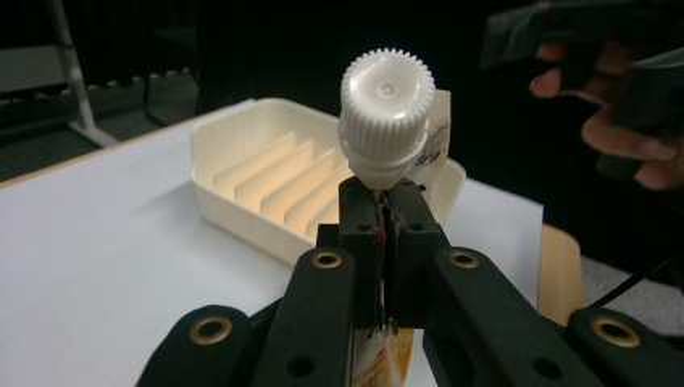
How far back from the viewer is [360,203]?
0.093 metres

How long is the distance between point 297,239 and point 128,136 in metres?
1.723

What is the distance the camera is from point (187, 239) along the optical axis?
328mm

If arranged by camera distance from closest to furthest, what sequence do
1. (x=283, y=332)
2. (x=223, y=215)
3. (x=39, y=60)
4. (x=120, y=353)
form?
(x=283, y=332), (x=120, y=353), (x=223, y=215), (x=39, y=60)

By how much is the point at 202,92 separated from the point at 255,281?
1.407 meters

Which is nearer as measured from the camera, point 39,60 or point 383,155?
point 383,155

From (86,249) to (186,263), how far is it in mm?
86

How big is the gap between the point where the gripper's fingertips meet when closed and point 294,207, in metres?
0.189

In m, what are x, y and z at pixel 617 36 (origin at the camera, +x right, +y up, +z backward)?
(0.147, 0.084, -0.186)

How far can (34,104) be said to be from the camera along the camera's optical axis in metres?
1.785

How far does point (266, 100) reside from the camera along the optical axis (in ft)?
1.287

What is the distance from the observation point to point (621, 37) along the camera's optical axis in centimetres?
18.6

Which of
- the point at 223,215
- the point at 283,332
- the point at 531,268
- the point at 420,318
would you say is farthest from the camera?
the point at 531,268

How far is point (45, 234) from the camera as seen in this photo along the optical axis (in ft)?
1.006

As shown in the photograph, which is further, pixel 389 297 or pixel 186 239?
pixel 186 239

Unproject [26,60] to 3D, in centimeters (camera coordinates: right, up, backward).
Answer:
(-121.0, 51.2, -133.4)

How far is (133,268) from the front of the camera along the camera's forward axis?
11.48 inches

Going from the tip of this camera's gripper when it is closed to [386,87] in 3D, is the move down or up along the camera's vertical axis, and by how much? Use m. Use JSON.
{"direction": "up", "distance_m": 0.032}

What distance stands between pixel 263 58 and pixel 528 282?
1137 mm

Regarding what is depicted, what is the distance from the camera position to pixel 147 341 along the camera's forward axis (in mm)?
244

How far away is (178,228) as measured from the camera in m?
0.338

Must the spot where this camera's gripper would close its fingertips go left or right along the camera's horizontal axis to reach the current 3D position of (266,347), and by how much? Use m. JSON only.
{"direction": "left", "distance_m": 0.021}

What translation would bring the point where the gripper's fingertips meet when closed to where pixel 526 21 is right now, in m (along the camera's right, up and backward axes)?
(0.086, 0.097, -0.067)

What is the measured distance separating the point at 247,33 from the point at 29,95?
1.331m

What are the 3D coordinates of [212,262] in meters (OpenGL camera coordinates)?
(-0.116, -0.061, -0.311)

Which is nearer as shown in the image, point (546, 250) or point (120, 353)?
point (120, 353)

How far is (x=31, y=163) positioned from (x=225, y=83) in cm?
83.9
